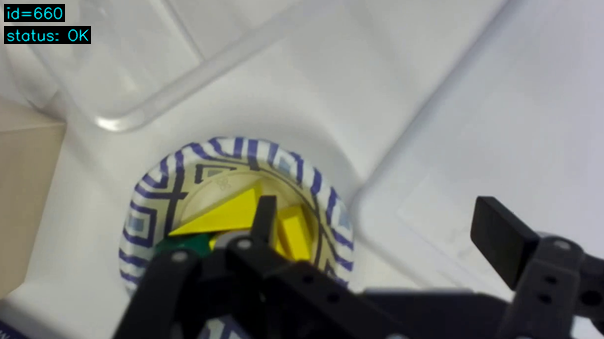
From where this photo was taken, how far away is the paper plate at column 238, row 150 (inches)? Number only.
8.3
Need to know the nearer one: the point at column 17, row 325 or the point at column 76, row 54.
point at column 76, row 54
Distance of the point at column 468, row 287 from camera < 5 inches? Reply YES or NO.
NO
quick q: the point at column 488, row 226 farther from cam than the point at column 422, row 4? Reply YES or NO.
NO
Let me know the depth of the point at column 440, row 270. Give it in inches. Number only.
10.3
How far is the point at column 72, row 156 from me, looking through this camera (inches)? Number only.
10.0
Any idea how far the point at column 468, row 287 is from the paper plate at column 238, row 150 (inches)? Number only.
7.6
